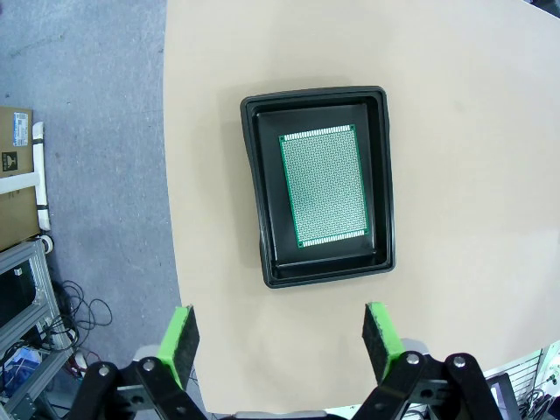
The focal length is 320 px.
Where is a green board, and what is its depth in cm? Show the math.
Location: (319, 157)
Edge pixels: (316, 130), (335, 239)
Apparent size = √((335 − 316)² + (239 − 130)²) = 111 px
True size ≈ 11.8 cm
Distance from the camera = focal length × true size ÷ apparent size = 320 × 11.8 ÷ 111 = 34.0 cm
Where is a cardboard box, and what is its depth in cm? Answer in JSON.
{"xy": [18, 205], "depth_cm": 102.6}
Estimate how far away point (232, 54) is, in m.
0.29
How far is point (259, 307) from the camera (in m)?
0.35
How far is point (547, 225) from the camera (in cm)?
35.5
